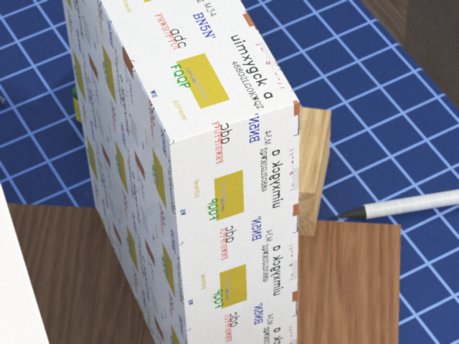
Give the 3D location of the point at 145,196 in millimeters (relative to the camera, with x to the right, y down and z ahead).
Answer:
(-39, 11, 689)

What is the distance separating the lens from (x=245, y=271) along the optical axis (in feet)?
2.22

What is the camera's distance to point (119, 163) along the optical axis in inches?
28.84

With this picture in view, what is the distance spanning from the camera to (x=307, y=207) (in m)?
0.84

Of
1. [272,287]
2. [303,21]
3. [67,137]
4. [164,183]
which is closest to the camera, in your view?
[164,183]

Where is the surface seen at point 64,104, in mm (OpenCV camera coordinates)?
(-104, -43, 930)

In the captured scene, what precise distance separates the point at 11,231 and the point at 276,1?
602 millimetres

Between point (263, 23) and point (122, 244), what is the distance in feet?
0.73

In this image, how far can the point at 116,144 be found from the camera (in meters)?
0.72

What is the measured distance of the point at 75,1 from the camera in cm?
70.6

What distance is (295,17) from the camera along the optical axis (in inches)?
38.32

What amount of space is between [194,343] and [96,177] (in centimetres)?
15.8

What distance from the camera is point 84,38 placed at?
0.71m

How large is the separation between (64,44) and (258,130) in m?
0.38

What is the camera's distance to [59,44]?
3.162 feet

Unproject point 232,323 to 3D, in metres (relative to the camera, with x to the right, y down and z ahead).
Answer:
(0.001, 0.072, 0.706)

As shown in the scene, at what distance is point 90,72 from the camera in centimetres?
73.3

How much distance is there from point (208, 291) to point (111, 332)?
154 millimetres

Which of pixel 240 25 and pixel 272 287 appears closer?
pixel 240 25

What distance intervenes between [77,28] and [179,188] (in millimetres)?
146

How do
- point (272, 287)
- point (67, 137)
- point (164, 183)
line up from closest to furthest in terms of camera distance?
point (164, 183), point (272, 287), point (67, 137)

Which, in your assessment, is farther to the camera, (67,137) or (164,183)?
(67,137)

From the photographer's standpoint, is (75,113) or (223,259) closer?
(223,259)
